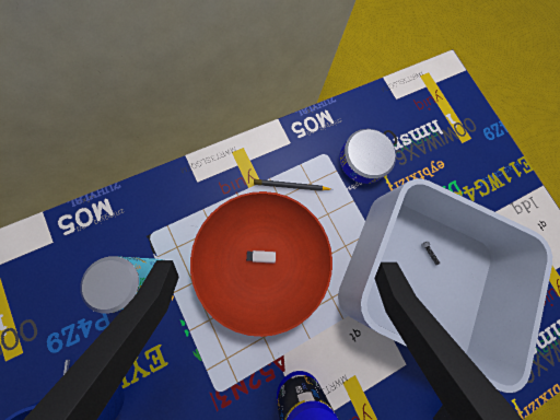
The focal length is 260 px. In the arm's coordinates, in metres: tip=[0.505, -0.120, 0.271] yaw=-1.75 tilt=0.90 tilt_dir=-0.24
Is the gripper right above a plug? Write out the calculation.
Plug: at (261, 256)
Going straight down, the gripper lands at: (262, 266)
Error right in the image ≈ -0.002 m
Error up in the image ≈ 0.014 m
Image right, in the arm's axes = (cos(yaw), sin(yaw)) = (cos(-1.75), sin(-1.75)) = (-0.178, -0.984)
Image up, in the arm's axes = (-sin(yaw), cos(yaw)) = (0.984, -0.178)
Move = error right * image right + error up * image up = -0.002 * (-0.178, -0.984) + 0.014 * (0.984, -0.178) = (0.014, -0.001) m
Target = tip + move = (0.505, -0.120) + (0.014, -0.001) = (0.519, -0.121) m
Length of the move = sqrt(0.014^2 + (-0.001)^2) = 0.014 m
Lined up (within 0.02 m)? 0.014 < 0.02, so yes
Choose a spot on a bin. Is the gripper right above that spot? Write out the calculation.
Bin: at (468, 278)
Going straight down, the gripper lands at: (262, 266)
Error right in the image ≈ 0.329 m
Error up in the image ≈ -0.017 m
Image right, in the arm's axes = (cos(yaw), sin(yaw)) = (cos(-1.75), sin(-1.75)) = (-0.178, -0.984)
Image up, in the arm's axes = (-sin(yaw), cos(yaw)) = (0.984, -0.178)
Move = error right * image right + error up * image up = 0.329 * (-0.178, -0.984) + (-0.017) * (0.984, -0.178) = (-0.075, -0.321) m
Target = tip + move = (0.505, -0.120) + (-0.075, -0.321) = (0.430, -0.441) m
Length of the move = sqrt((-0.075)^2 + (-0.321)^2) = 0.330 m
Lined up (within 0.02 m)? 0.330 >= 0.02, so no
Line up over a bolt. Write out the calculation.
Bolt: at (430, 253)
Going straight down, the gripper lands at: (262, 266)
Error right in the image ≈ 0.263 m
Error up in the image ≈ 0.022 m
Image right, in the arm's axes = (cos(yaw), sin(yaw)) = (cos(-1.75), sin(-1.75)) = (-0.178, -0.984)
Image up, in the arm's axes = (-sin(yaw), cos(yaw)) = (0.984, -0.178)
Move = error right * image right + error up * image up = 0.263 * (-0.178, -0.984) + 0.022 * (0.984, -0.178) = (-0.025, -0.263) m
Target = tip + move = (0.505, -0.120) + (-0.025, -0.263) = (0.480, -0.383) m
Length of the move = sqrt((-0.025)^2 + (-0.263)^2) = 0.264 m
Lined up already (within 0.02 m)? 0.264 >= 0.02, so no
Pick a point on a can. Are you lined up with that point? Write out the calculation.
Can: at (114, 282)
Going straight down, the gripper lands at: (262, 266)
Error right in the image ≈ -0.144 m
Error up in the image ≈ -0.016 m
Image right, in the arm's axes = (cos(yaw), sin(yaw)) = (cos(-1.75), sin(-1.75)) = (-0.178, -0.984)
Image up, in the arm's axes = (-sin(yaw), cos(yaw)) = (0.984, -0.178)
Move = error right * image right + error up * image up = -0.144 * (-0.178, -0.984) + (-0.016) * (0.984, -0.178) = (0.010, 0.145) m
Target = tip + move = (0.505, -0.120) + (0.010, 0.145) = (0.515, 0.025) m
Length of the move = sqrt(0.010^2 + 0.145^2) = 0.145 m
Lined up (within 0.02 m)? 0.145 >= 0.02, so no
